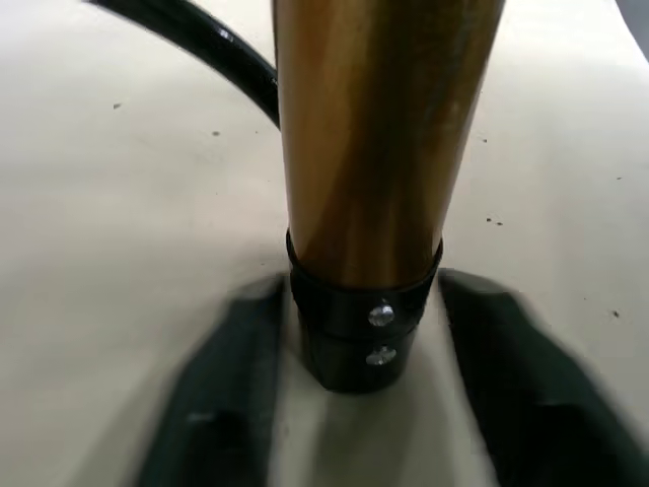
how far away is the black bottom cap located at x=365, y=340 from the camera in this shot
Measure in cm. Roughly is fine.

8 centimeters

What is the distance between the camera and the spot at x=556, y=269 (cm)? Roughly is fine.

12 centimeters

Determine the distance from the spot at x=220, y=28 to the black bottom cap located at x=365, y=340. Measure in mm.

67 millimeters

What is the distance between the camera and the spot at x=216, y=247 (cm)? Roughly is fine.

12 centimeters

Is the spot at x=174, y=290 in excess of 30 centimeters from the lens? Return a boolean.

False

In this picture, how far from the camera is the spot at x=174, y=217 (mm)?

121 millimeters

